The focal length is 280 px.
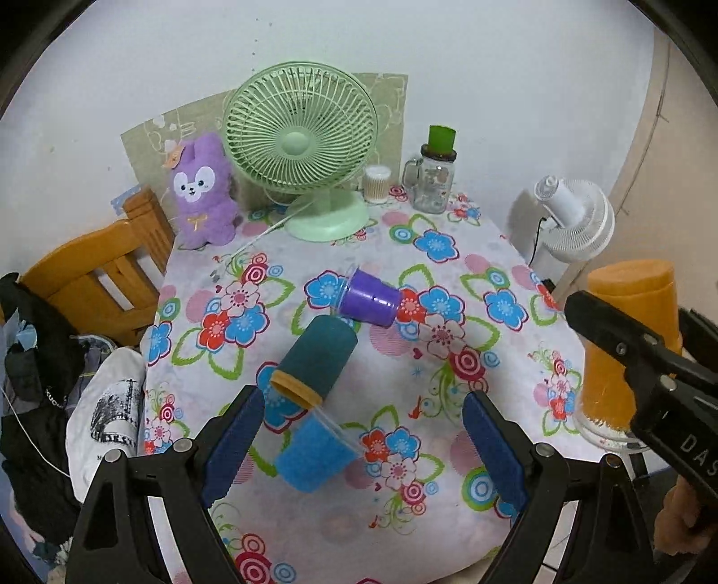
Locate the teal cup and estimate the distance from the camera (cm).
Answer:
[314, 355], 30.8 cm

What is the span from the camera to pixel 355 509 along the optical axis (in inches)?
9.92

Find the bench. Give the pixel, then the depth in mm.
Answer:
(449, 252), 486 mm

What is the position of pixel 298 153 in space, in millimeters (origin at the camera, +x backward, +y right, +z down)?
(-313, -83, -210)

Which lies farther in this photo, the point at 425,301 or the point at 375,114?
the point at 425,301

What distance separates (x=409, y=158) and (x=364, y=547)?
0.731 metres

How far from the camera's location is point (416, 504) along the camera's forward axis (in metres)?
0.254

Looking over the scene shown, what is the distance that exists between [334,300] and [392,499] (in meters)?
0.289

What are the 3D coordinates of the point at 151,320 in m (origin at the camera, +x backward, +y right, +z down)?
(-0.648, -0.624, 0.024)

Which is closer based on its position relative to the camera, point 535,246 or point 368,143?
point 368,143

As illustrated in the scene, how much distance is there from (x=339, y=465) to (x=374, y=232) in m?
0.412

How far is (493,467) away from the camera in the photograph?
0.078 metres

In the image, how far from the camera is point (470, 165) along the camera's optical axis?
2.067 feet

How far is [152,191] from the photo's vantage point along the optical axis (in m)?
0.430

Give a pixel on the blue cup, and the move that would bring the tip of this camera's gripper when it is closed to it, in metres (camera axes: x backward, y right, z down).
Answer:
(314, 458), offset (-0.104, -0.044, 0.104)

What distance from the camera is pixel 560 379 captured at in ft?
1.103

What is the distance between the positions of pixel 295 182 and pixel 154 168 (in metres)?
0.357

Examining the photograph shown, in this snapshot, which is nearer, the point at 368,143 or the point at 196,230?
the point at 368,143

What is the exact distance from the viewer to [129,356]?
1.637ft

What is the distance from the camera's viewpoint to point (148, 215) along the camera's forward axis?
42.6 cm
